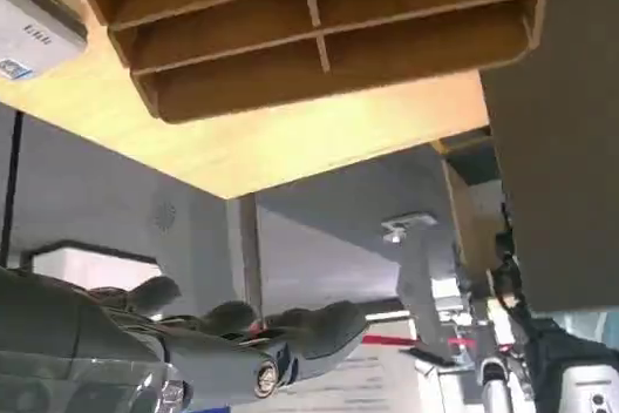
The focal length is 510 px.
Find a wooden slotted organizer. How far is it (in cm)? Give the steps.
Location: (297, 5)
Edge pixels: (97, 16), (542, 16)
Apparent size = 542 − 97 = 445 px
Physical size ≈ 21.2 cm
Depth = focal length × physical size ÷ apparent size = 510 × 21.2 ÷ 445 = 24.3 cm
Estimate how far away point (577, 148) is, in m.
0.316
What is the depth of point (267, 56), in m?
0.290
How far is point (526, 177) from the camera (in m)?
0.323
